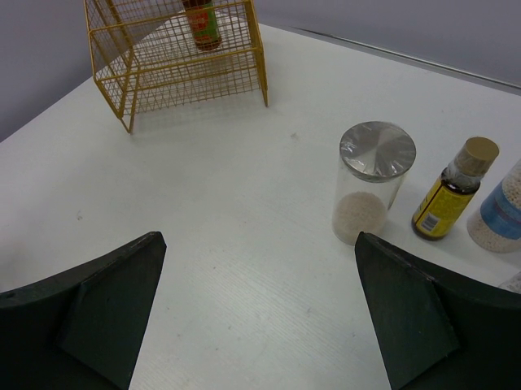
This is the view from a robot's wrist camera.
The off-center distance of the tan-capped bottle at (x=453, y=191) from the gripper centerline is 19 cm right.
Of the silver-lidded jar at (x=370, y=183) and the blue-labelled jar at (x=498, y=213), the manipulator's fingertips sit nearer to the silver-lidded jar.
Projected onto the approach axis, the distance from the fingertips to the tan-capped bottle at (x=453, y=191) comes to 13 cm.
